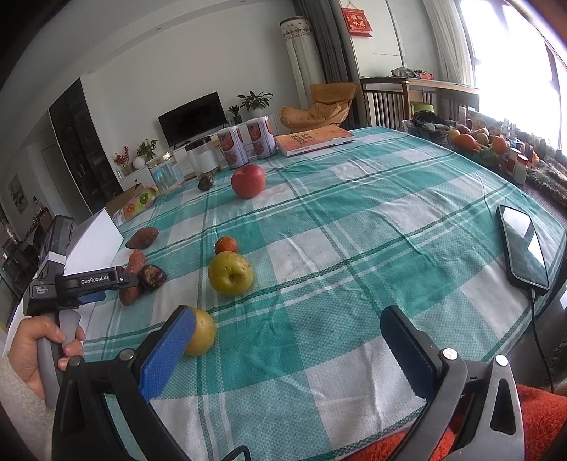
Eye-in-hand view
**width check, the red apple at (248, 179) vs 100 millimetres: is it wider
True or false?**
false

**which of the small orange at (225, 244) and the red apple at (248, 179) does the camera see from farther away**
the red apple

**At what distance from the camera does the book at (292, 144) appear in mm?**
565 millimetres

